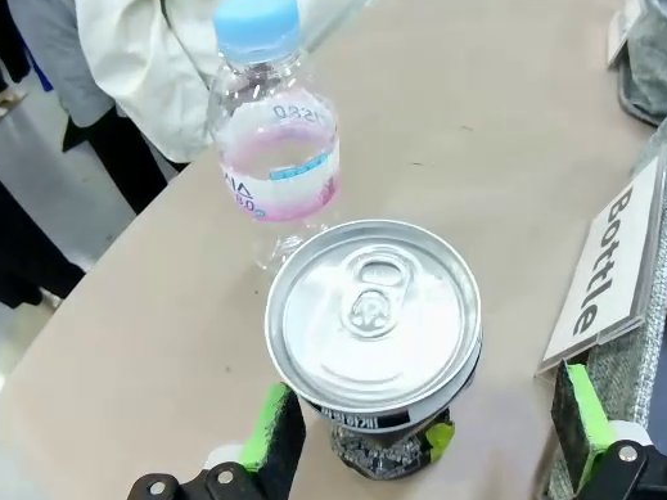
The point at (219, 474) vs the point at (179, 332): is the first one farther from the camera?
no
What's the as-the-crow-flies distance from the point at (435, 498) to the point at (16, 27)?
roughly 1.194 meters
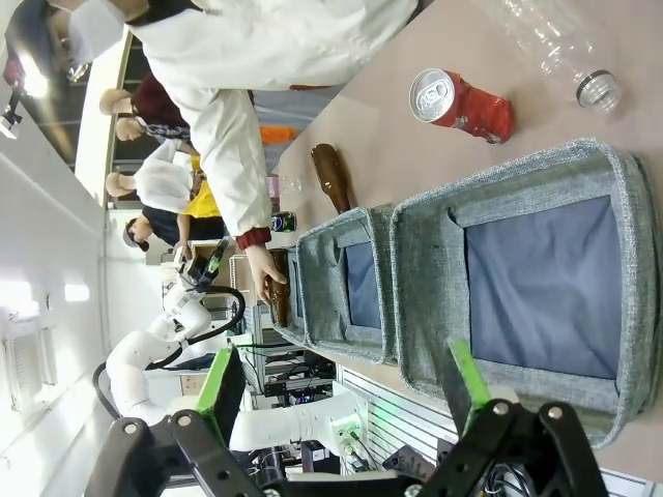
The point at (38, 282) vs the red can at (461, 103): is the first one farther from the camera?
yes
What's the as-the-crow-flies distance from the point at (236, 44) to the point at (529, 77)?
roughly 0.522 meters
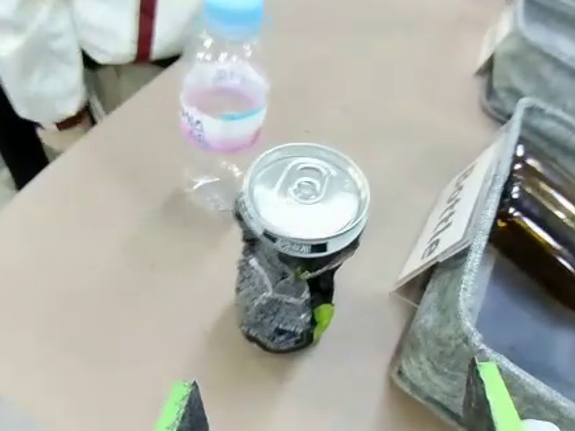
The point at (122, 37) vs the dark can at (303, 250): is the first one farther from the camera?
yes
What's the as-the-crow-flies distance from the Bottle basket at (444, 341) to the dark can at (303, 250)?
roughly 0.097 meters
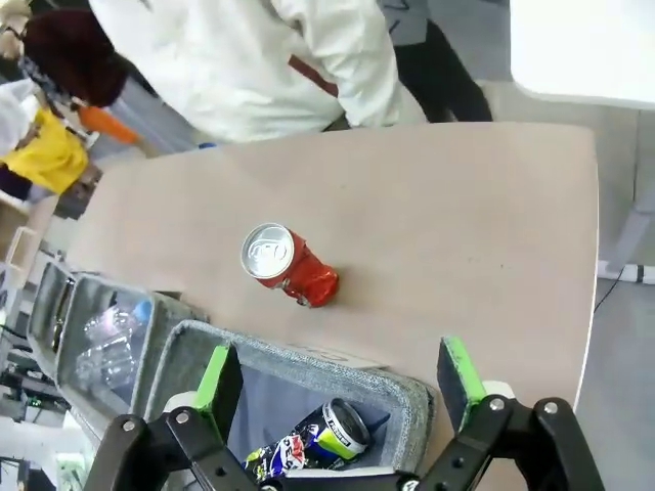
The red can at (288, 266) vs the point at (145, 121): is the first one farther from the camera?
no
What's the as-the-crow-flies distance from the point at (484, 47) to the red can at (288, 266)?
roughly 1.912 meters
